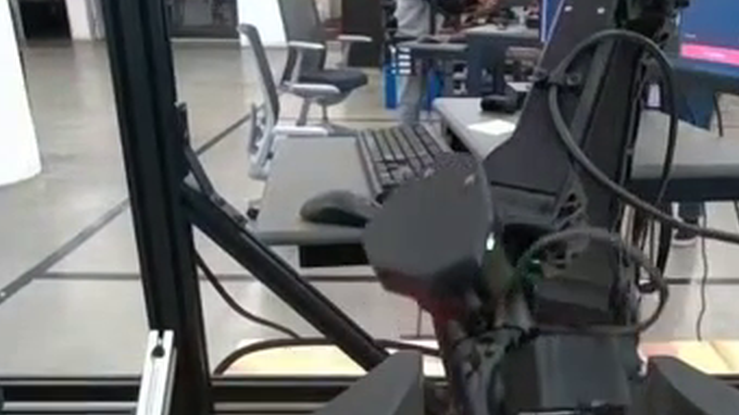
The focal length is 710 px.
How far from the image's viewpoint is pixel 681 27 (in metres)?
0.912

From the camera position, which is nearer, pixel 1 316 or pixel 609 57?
pixel 609 57

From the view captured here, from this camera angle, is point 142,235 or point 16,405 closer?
point 142,235

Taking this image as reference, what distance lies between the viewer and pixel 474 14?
361.9cm

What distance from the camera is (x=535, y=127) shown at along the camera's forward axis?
408mm

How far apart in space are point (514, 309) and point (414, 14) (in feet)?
11.720

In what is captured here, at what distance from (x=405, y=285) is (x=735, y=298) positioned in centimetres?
269.1

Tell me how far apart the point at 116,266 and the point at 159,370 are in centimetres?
276.8

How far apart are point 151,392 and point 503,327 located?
369 millimetres

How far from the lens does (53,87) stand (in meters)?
5.430

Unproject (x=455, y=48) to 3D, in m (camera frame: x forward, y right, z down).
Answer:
(3.394, 0.420, -0.751)

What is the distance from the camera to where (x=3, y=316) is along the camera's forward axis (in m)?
2.781

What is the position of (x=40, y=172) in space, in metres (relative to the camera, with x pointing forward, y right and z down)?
(4.554, -1.945, -0.194)

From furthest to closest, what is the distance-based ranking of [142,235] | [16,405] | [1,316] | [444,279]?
[1,316] → [16,405] → [142,235] → [444,279]

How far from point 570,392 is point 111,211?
383.5 cm

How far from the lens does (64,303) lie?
2.881 m

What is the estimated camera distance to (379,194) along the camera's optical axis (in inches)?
41.62

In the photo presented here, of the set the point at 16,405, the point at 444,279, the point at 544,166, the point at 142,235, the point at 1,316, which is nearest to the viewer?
the point at 444,279

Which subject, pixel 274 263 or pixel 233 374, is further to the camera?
pixel 233 374

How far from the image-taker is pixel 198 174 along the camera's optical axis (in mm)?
582

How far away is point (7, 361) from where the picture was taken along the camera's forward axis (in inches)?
97.34

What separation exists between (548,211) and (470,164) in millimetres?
57

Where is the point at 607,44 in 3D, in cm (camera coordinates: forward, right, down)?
(41.3, 14.3, -9.7)
